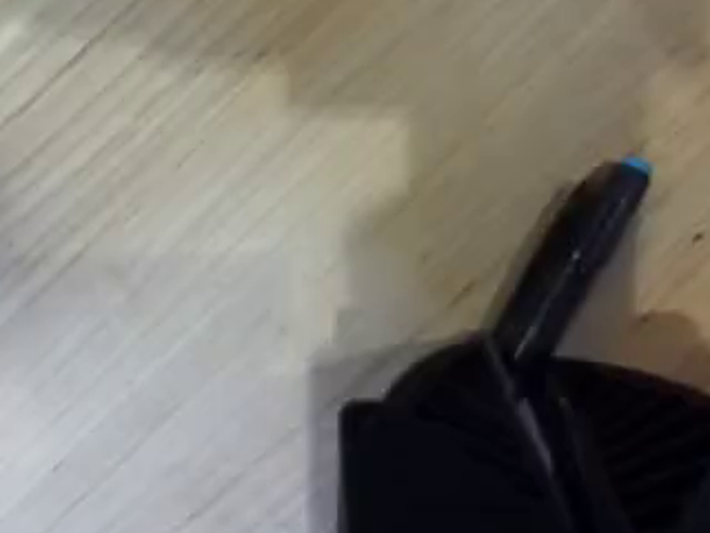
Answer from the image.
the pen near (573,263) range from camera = 19 centimetres
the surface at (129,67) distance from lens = 20 centimetres
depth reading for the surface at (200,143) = 20 centimetres
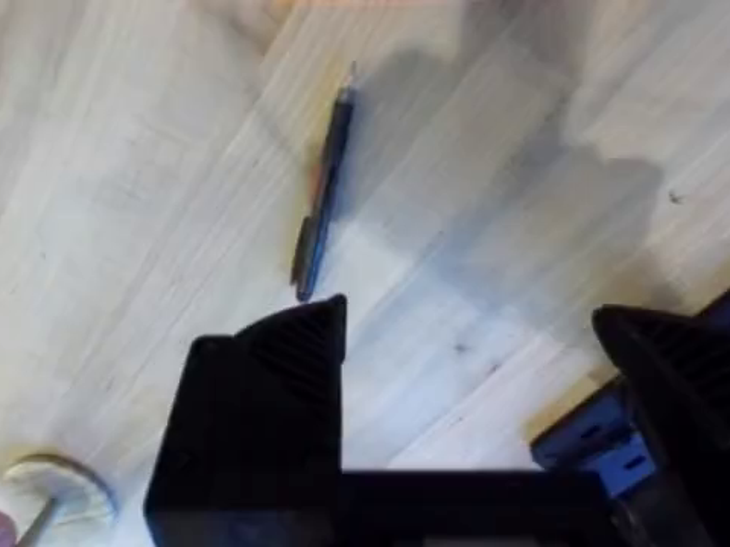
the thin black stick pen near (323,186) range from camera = 31 centimetres
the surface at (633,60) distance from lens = 28 centimetres
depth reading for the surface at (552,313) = 34 centimetres
